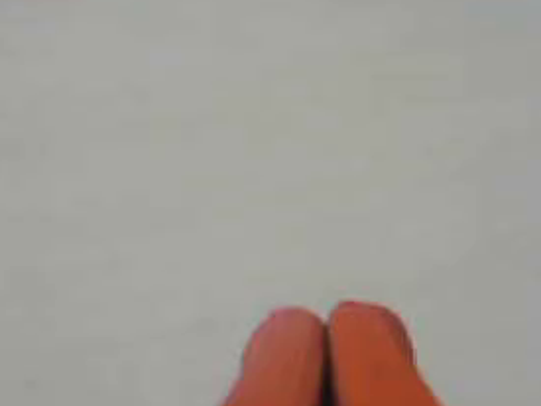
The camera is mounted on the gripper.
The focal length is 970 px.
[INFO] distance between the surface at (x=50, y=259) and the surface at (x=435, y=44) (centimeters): 26.7
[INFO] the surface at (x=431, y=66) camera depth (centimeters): 54.5
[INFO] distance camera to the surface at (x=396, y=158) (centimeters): 47.2
